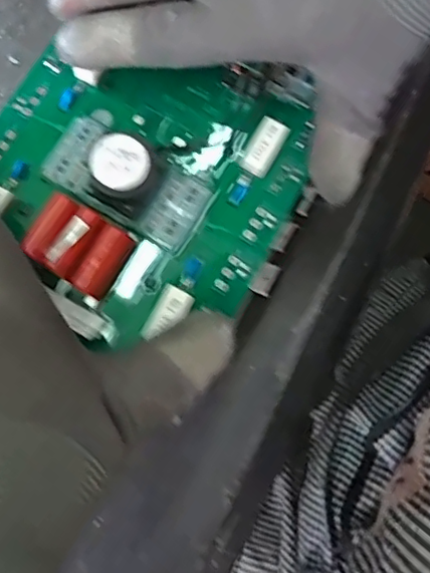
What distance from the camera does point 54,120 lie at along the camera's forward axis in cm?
24.6

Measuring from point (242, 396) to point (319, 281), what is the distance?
7.3 cm

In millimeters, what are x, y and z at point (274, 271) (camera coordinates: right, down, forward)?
(30, -10, 309)

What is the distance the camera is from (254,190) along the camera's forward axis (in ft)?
0.805

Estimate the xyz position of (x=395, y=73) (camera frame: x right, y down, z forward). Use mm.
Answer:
(69, -81, 218)

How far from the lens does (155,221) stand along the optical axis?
0.237 metres

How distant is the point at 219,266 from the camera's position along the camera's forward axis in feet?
0.793

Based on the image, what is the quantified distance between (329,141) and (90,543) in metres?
0.223

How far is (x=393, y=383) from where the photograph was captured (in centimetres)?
41.0

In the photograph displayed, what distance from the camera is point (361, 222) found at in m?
0.339

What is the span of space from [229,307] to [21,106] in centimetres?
12.1

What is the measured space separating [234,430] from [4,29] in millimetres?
272

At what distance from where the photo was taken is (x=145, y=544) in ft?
1.049

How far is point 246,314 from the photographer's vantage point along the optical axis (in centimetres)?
33.4

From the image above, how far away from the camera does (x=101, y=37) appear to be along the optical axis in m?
0.222

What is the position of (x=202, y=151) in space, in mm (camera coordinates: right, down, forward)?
(-5, -58, 245)

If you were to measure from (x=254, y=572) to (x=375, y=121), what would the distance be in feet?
1.165
